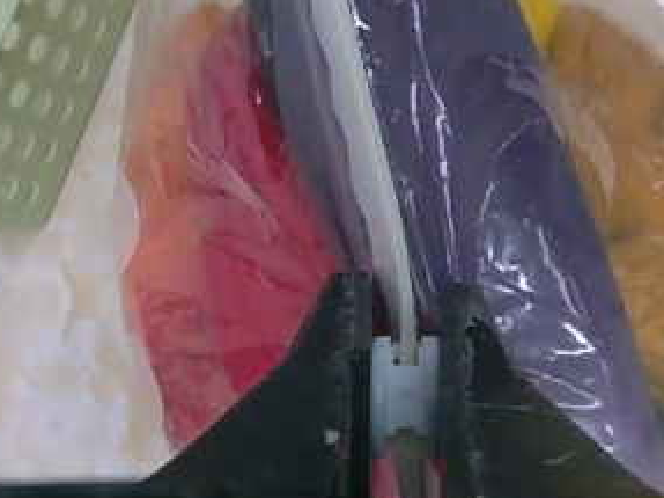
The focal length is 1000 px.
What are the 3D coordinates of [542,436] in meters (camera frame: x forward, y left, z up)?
(0.089, -0.019, -0.017)

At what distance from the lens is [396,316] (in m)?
0.129

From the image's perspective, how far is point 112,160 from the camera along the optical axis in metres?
0.358

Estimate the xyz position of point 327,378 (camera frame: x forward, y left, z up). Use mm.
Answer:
(103, 0, -13)

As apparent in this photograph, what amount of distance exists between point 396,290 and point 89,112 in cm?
25.2

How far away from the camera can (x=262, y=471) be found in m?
0.082

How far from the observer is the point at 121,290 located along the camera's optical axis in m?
0.355

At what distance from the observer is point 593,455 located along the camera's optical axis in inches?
3.32

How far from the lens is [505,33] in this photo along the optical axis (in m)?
0.150

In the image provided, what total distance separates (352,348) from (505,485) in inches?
1.43

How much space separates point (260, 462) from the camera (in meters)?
0.085

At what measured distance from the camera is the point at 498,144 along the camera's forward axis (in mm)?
145
